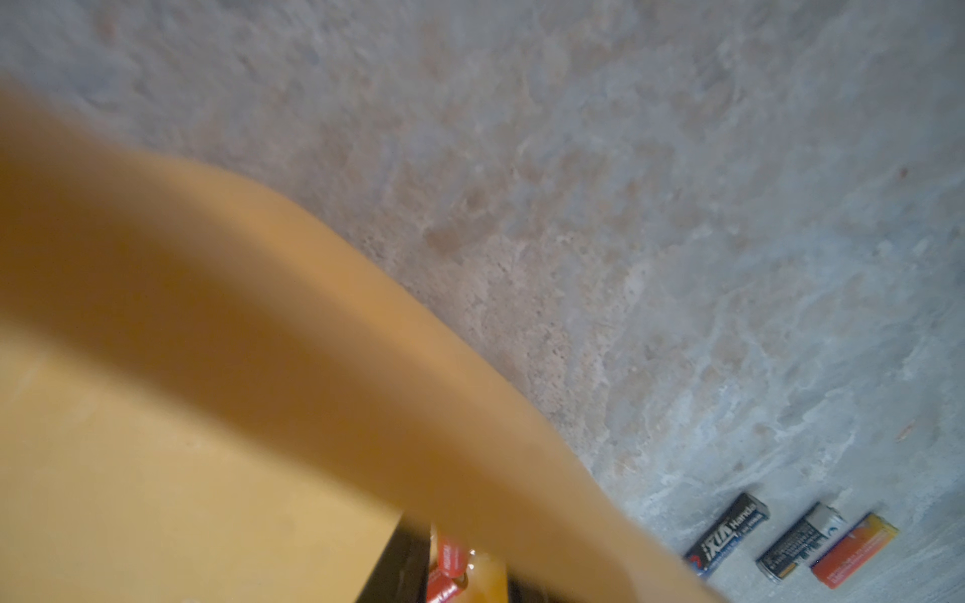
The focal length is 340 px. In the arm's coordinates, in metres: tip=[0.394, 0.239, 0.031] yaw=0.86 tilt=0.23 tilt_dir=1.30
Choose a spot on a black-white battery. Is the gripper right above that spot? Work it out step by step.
Black-white battery: pixel (819, 526)
Going straight down, the gripper lands at: (460, 469)
Offset right in the image ≈ 0.169 m
Offset up in the image ≈ -0.057 m
Image right, in the arm's axes = (cos(yaw), sin(yaw)) = (cos(0.86), sin(0.86)) = (0.652, 0.758)
Image up, in the arm's axes = (-sin(yaw), cos(yaw)) = (-0.758, 0.652)
Move = offset right × image right + offset up × image up = 0.169 × (0.652, 0.758) + (-0.057) × (-0.758, 0.652) = (0.153, 0.091) m
Target = tip + move = (0.394, 0.239) + (0.153, 0.091) = (0.547, 0.330) m
Length of the move = √(0.153² + 0.091²) = 0.178 m
Lined up (within 0.02 m)? 0.178 ≥ 0.02, so no
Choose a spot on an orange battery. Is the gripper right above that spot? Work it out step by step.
Orange battery: pixel (839, 566)
Going straight down, the gripper lands at: (460, 469)
Offset right in the image ≈ 0.202 m
Offset up in the image ≈ -0.093 m
Image right, in the arm's axes = (cos(yaw), sin(yaw)) = (cos(0.86), sin(0.86)) = (0.652, 0.758)
Image up, in the arm's axes = (-sin(yaw), cos(yaw)) = (-0.758, 0.652)
Move = offset right × image right + offset up × image up = 0.202 × (0.652, 0.758) + (-0.093) × (-0.758, 0.652) = (0.202, 0.092) m
Target = tip + move = (0.394, 0.239) + (0.202, 0.092) = (0.596, 0.331) m
Length of the move = √(0.202² + 0.092²) = 0.222 m
Lined up (within 0.02 m)? 0.222 ≥ 0.02, so no
